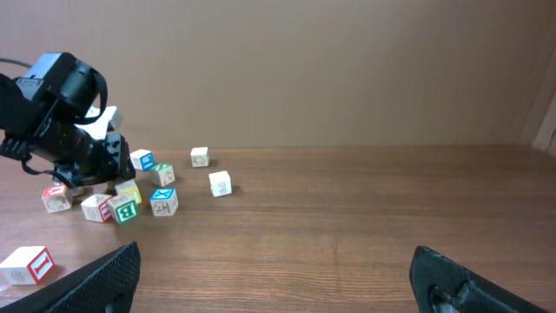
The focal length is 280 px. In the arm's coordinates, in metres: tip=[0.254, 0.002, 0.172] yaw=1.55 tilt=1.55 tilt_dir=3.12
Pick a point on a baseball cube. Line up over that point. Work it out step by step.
Baseball cube: at (221, 182)
Where the gripper would land: below the image
Error right in the image ≈ -0.094 m
Error up in the image ≈ 0.321 m
Image right, in the arm's axes = (cos(yaw), sin(yaw)) = (cos(1.55), sin(1.55)) = (0.021, 1.000)
Image up, in the arm's axes = (-sin(yaw), cos(yaw)) = (-1.000, 0.021)
Move = error right × image right + error up × image up = -0.094 × (0.021, 1.000) + 0.321 × (-1.000, 0.021) = (-0.323, -0.087) m
Goal = tip + move = (0.254, 0.002) + (-0.323, -0.087) = (-0.069, -0.085) m
Distance to move = √((-0.323)² + (-0.087)²) = 0.335 m
Already lined up (within 0.02 m)? 0.335 ≥ 0.02, so no
